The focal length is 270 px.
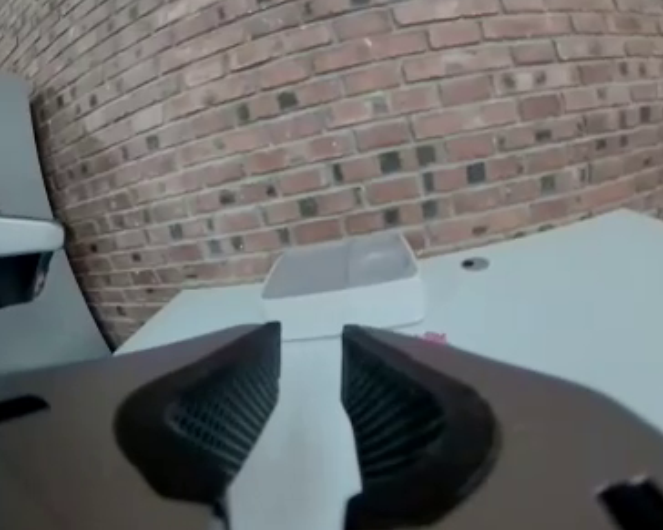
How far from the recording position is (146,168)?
58.8 centimetres

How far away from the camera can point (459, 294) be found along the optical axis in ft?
1.582

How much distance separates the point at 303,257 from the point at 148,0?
2.438ft

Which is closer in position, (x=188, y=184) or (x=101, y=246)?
(x=188, y=184)

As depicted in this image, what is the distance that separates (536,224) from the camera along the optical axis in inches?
22.47

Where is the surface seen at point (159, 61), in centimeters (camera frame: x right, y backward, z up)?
(-41.5, -45.9, 46.0)

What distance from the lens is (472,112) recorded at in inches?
18.57

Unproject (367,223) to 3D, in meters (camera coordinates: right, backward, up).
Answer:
(0.079, -0.599, 0.090)

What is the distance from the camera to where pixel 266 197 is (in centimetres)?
59.3

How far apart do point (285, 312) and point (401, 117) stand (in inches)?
16.89

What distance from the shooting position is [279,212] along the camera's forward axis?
0.606 m

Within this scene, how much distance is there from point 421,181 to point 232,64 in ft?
1.594

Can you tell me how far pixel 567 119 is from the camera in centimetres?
45.4

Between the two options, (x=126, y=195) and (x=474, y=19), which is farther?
(x=126, y=195)

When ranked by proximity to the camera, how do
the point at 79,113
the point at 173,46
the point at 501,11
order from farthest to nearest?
the point at 79,113 > the point at 173,46 > the point at 501,11

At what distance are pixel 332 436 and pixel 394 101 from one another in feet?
1.832

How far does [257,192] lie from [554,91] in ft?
2.338

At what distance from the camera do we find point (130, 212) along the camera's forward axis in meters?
0.650

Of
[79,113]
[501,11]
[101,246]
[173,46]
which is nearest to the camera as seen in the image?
[501,11]

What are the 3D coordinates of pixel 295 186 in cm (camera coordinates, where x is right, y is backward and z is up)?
(-7.7, -57.5, 16.8)

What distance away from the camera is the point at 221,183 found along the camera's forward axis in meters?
0.587

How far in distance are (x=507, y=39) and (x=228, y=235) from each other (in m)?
0.780

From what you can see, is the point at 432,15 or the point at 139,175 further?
the point at 139,175
